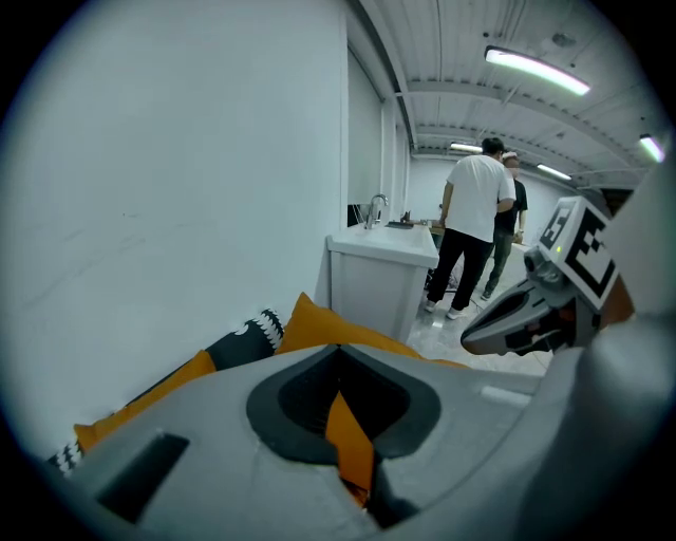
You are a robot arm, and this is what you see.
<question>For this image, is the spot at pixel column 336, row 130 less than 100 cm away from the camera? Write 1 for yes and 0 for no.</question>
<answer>1</answer>
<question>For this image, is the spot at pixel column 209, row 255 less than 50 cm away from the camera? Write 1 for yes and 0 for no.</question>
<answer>1</answer>
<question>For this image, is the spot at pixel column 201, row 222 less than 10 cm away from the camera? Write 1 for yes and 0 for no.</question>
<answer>0</answer>
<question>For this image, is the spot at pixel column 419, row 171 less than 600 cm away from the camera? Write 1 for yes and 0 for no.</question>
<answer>1</answer>
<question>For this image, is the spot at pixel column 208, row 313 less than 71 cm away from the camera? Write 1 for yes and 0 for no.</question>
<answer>1</answer>
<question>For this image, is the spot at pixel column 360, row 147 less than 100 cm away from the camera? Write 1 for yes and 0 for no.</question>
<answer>0</answer>
